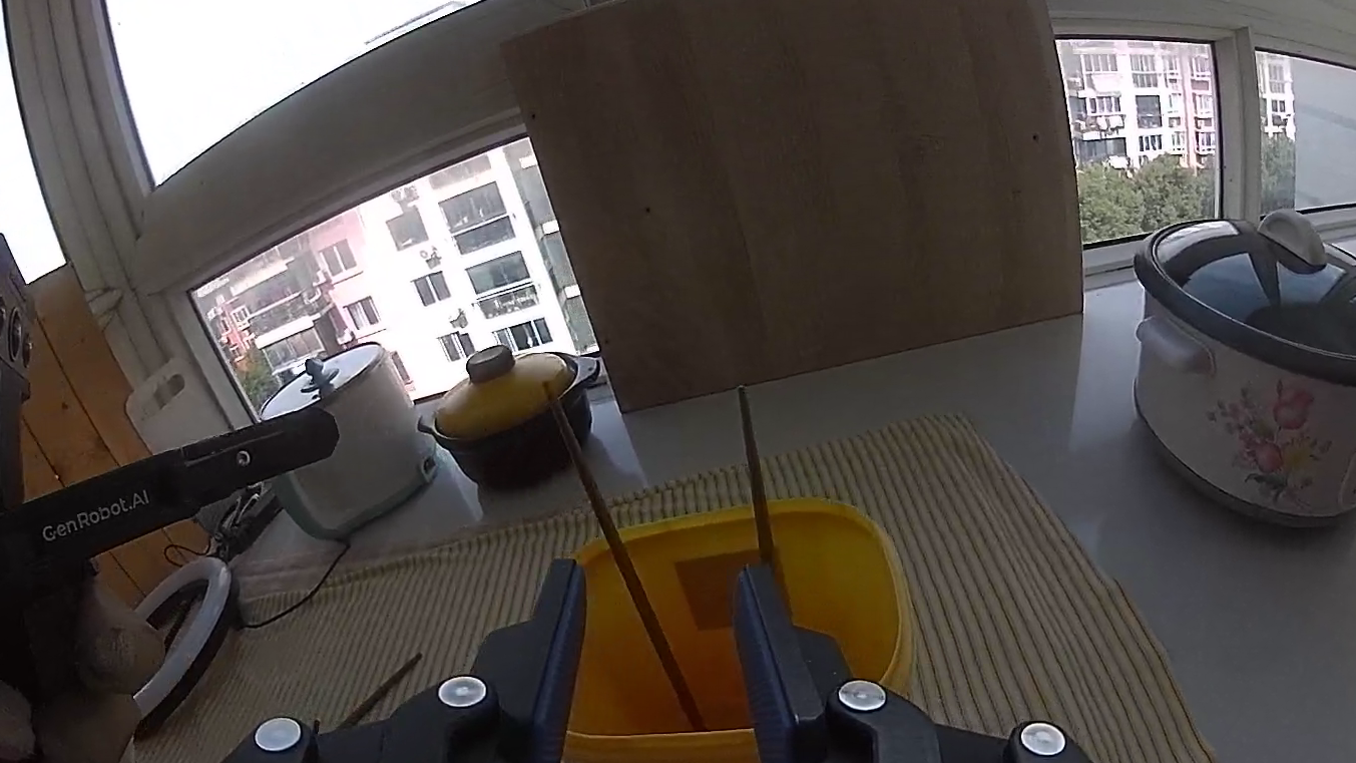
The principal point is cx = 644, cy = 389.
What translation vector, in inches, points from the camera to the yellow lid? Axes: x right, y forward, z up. (-5.5, 22.8, 0.9)
